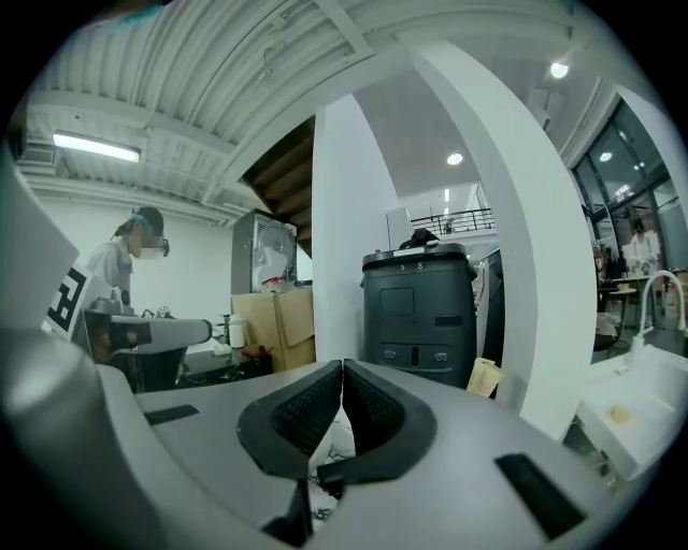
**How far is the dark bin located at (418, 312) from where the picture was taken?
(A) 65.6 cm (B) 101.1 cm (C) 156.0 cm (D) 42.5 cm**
(A)

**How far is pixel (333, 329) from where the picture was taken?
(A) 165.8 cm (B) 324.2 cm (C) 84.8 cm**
(C)

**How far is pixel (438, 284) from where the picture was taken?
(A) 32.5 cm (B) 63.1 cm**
(B)

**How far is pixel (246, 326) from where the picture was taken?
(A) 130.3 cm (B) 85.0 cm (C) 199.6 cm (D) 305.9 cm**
(B)

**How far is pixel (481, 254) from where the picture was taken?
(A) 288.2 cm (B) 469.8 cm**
(B)

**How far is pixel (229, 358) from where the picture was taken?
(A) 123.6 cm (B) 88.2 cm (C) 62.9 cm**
(C)

